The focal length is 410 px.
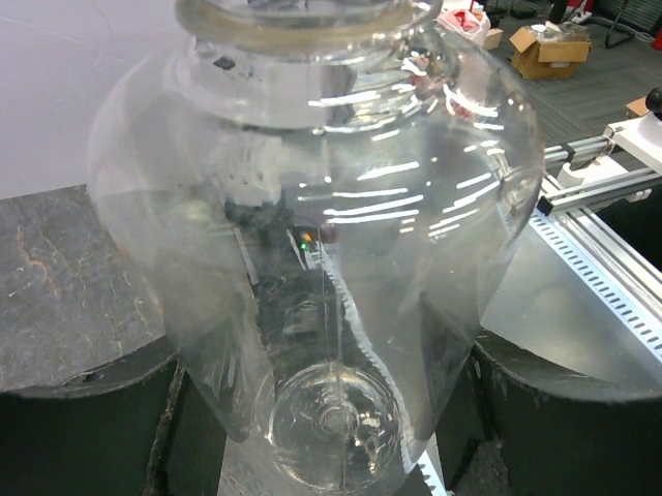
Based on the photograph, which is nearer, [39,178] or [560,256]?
[560,256]

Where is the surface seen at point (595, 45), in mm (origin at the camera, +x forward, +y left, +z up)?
(2933, -1891, 1492)

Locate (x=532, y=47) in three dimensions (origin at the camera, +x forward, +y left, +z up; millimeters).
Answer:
(2555, -1244, 1292)

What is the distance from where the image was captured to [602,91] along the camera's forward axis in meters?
2.465

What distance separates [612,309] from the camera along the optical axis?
0.574 metres

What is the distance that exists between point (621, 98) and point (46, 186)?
290.2 cm

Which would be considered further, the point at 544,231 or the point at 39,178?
the point at 39,178

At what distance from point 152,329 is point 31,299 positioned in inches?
7.46

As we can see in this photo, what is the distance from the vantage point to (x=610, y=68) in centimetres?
268.0

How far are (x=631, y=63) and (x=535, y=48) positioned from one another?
2.579 feet

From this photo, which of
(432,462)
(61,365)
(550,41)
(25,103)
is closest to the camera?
(432,462)

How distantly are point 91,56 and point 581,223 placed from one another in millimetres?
851

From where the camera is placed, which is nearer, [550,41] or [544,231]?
[544,231]

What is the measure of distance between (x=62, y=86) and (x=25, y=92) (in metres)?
0.055

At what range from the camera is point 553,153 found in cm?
76.0

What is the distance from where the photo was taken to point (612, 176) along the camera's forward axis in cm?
76.8

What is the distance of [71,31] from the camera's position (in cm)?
60.2

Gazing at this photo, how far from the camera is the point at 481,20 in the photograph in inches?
31.40

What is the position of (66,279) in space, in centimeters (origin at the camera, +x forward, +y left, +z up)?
(59.1, 39.8, -4.4)

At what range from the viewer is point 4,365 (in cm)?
50.0

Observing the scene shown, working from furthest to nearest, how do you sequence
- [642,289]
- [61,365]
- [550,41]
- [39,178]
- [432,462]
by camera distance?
[550,41] → [39,178] → [642,289] → [61,365] → [432,462]

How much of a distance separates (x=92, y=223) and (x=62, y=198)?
99mm

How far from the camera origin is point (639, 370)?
20.17 inches
